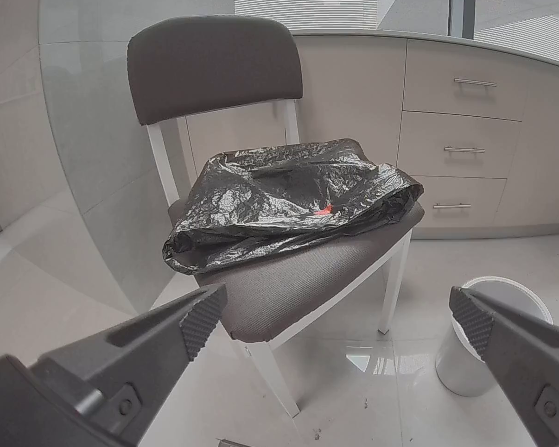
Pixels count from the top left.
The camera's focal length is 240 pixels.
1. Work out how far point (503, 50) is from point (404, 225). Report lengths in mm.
roughly 677 mm
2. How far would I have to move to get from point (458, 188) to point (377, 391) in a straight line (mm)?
roughly 699 mm
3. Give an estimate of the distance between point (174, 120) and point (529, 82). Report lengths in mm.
roughly 1254 mm
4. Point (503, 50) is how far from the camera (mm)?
roughly 385 mm
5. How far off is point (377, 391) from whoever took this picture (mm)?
roughly 517 mm
